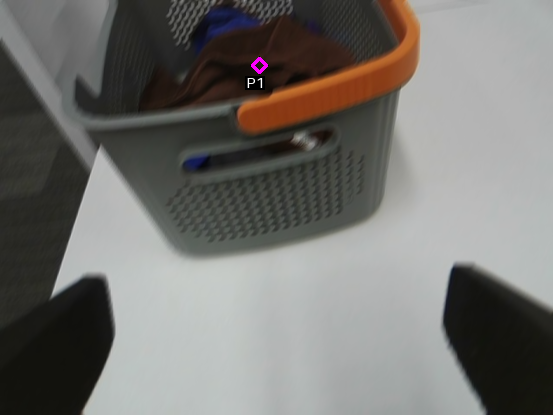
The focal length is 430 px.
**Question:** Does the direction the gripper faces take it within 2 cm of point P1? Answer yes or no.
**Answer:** No.

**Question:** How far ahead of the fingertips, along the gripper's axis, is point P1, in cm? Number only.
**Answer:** 35.8

